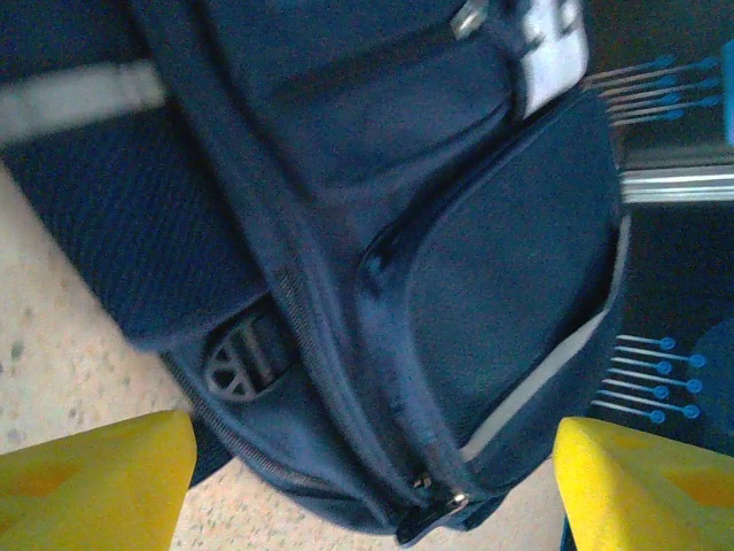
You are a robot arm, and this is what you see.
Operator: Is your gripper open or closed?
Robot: Your gripper is open, with its two fingers spread wide apart.
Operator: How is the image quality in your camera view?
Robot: Blurry and grainy
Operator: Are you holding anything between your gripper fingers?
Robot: No, nothing appears to be held between the gripper fingers.
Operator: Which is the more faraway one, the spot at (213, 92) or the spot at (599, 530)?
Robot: spot at (213, 92)
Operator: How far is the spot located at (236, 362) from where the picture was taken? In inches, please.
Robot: 6.3
